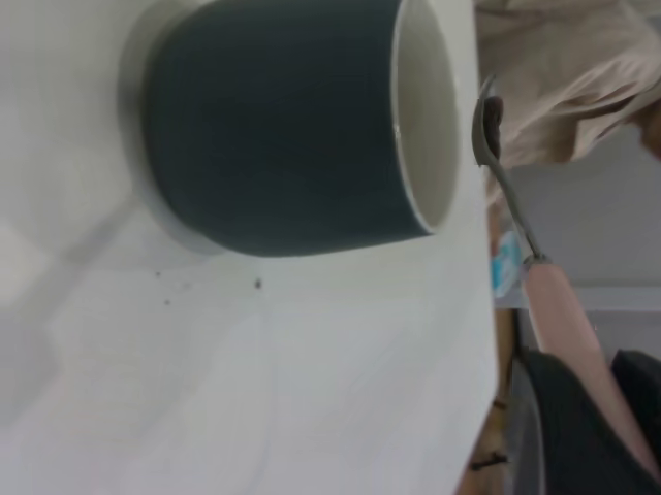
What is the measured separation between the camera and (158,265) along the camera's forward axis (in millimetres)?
217

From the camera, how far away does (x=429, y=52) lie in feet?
0.718

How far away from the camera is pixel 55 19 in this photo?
0.181 m

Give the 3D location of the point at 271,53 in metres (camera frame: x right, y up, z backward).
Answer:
(-0.020, 0.060, -0.188)

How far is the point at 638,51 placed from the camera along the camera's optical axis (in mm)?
960

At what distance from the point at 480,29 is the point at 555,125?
207 millimetres

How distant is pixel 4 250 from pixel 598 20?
3.276 ft

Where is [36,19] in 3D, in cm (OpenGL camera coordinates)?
(-8.3, 6.5, -17.5)

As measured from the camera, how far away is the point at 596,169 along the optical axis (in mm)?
1387

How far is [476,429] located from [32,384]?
574mm

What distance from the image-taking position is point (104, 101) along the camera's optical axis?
19.7 cm

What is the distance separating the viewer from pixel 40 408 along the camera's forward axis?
174 mm

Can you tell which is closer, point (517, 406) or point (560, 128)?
point (517, 406)

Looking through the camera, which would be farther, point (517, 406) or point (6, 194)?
point (6, 194)

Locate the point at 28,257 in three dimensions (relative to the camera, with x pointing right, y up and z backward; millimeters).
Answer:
(-83, -1, -171)

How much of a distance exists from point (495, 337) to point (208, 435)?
1.945 ft

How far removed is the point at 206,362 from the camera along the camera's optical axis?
0.240 meters

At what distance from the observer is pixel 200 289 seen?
238mm

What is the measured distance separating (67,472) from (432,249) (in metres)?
0.388

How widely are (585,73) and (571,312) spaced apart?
908 millimetres

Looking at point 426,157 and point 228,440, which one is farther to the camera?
point 228,440

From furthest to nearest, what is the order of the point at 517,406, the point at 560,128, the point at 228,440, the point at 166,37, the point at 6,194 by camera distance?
the point at 560,128
the point at 228,440
the point at 166,37
the point at 6,194
the point at 517,406

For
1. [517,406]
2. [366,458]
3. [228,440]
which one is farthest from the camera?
[366,458]
